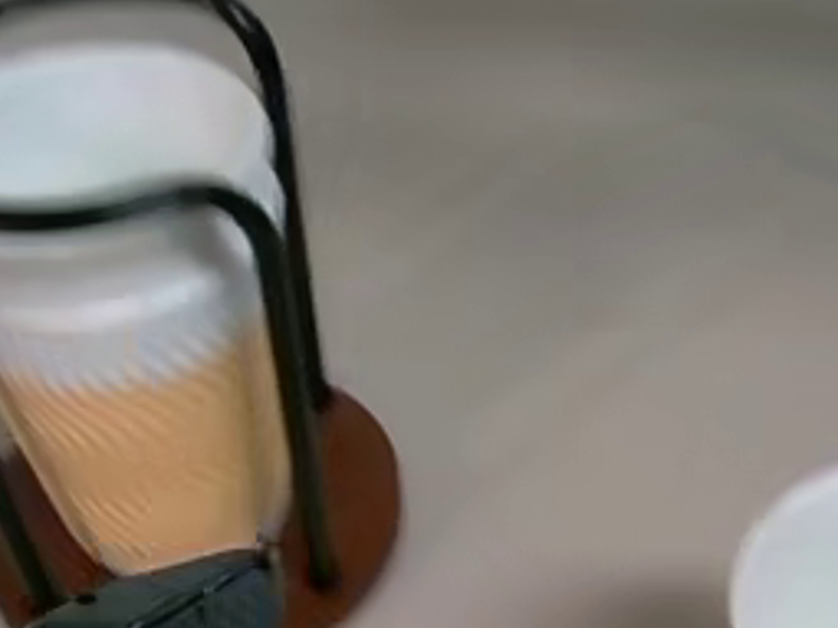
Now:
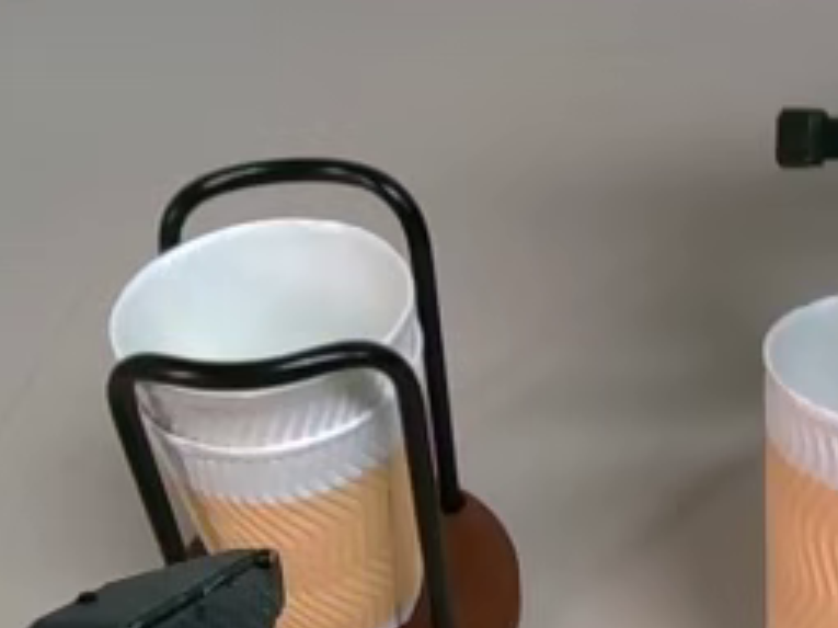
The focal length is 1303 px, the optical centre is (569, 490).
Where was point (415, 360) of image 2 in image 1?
[272, 209]
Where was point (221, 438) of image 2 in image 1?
[30, 309]
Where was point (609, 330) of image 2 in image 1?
[488, 211]
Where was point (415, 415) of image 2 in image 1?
[270, 282]
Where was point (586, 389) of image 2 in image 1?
[465, 275]
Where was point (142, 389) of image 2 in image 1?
out of view
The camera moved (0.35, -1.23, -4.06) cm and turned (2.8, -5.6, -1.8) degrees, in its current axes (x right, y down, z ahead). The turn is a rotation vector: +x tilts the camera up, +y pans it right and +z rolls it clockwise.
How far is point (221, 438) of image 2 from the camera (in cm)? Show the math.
Match in image 1: (30, 309)
Lens distortion: small
Without the rotation = (30, 309) rotated by (-2.8, 5.6, 1.8) degrees = (181, 364)
Shift in y = 364 − 438 = -74 px
Pixels from centre = 364 − 490 = -126 px
Depth = (focal length × move down − pixels from centre × move ahead) ÷ shift = (1303 × (-1.23) − (-126) × (-4.06)) ÷ (-74) = (-1602.69 − 511.56) ÷ (-74) = -2114.25 ÷ (-74) = 28.6 cm
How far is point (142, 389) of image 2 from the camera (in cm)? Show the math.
Match in image 1: out of view, so can't triangulate
Estimated depth ≈ 27.6 cm
